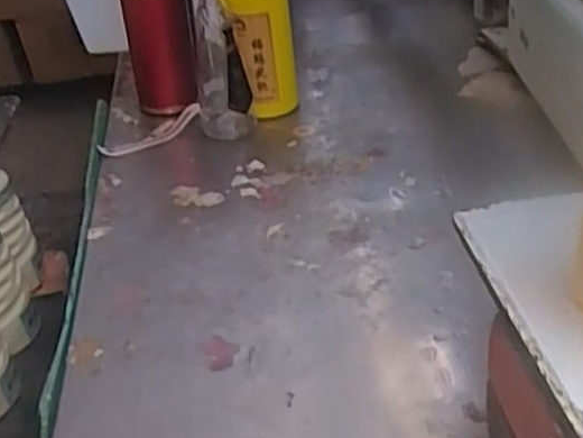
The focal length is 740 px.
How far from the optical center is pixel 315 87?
982 millimetres

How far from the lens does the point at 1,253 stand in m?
0.932

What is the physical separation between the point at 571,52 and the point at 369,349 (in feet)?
1.487

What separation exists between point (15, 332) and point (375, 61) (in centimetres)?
60.6

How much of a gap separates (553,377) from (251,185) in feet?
1.517

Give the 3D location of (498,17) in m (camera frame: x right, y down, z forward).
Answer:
(0.302, -0.294, 1.055)

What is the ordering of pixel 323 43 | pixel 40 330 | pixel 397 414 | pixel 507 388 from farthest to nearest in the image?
pixel 323 43 > pixel 40 330 > pixel 397 414 > pixel 507 388

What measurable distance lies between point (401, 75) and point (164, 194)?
1.321ft

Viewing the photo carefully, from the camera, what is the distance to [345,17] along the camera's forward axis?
46.42 inches

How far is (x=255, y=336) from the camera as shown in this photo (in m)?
0.601

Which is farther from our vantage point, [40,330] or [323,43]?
[323,43]

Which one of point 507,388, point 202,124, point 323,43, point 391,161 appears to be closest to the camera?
point 507,388

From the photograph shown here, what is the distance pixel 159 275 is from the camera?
665 mm

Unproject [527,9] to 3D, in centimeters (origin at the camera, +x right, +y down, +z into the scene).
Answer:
(28.0, -24.8, 85.6)

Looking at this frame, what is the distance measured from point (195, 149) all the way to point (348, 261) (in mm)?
286

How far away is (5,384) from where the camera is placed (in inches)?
35.28

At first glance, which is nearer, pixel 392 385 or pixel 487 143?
pixel 392 385

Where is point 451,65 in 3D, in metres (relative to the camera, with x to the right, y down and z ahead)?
(0.223, -0.214, 1.015)

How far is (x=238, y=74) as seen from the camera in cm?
85.0

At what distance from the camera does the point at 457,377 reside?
55.2cm

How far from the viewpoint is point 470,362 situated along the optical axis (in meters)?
0.564

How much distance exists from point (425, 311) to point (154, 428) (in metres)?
0.234

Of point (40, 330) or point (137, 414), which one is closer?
point (137, 414)
